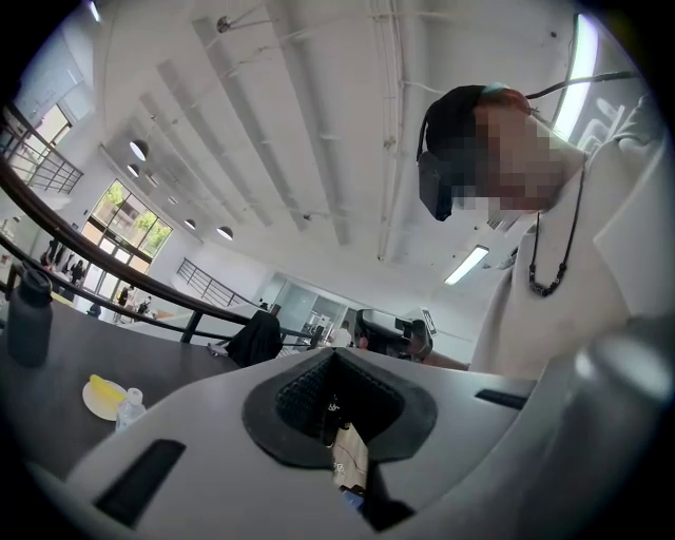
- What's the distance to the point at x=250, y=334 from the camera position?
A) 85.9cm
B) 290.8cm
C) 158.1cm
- A
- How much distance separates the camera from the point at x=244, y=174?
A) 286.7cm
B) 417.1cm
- A
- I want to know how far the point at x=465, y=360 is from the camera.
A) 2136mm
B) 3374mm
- A
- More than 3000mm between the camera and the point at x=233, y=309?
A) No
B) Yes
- A
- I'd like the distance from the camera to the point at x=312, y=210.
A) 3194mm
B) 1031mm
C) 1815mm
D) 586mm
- A
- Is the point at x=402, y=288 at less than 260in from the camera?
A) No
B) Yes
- B
